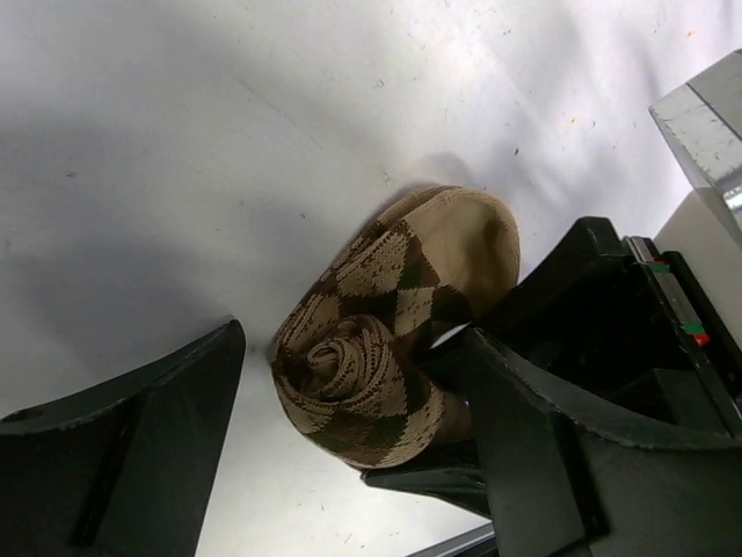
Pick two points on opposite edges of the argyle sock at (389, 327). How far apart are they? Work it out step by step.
Physical span: about 10.8 cm
Edges: (349, 463), (432, 186)
Apparent span = sqrt((432 - 349)^2 + (463 - 186)^2) = 289 px
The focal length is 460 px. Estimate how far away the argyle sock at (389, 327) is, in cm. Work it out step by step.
Distance = focal length * physical span / apparent span = 460 * 10.8 / 289 = 17.2 cm
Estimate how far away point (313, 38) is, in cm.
12.3
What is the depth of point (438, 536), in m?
0.387
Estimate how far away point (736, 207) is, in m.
0.100
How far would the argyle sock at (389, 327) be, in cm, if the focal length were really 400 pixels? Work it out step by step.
Distance = focal length * physical span / apparent span = 400 * 10.8 / 289 = 14.9 cm
